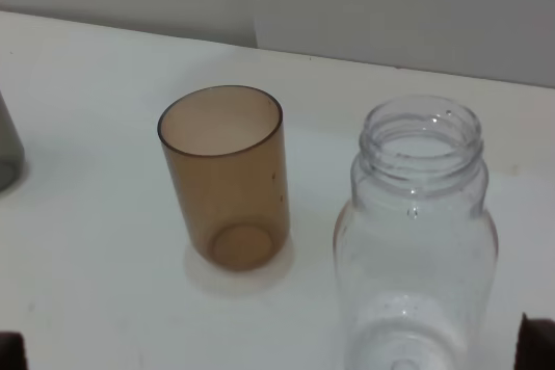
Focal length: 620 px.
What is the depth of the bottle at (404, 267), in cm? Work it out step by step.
Real size ≈ 6.0 cm
Edge pixels: (336, 267), (495, 267)
Apparent size = 495 - 336 = 159 px
Depth = focal length · real size / apparent size = 620 · 6.0 / 159 = 23.4 cm
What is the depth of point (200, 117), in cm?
36.2
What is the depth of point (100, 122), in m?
0.533
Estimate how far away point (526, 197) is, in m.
0.410
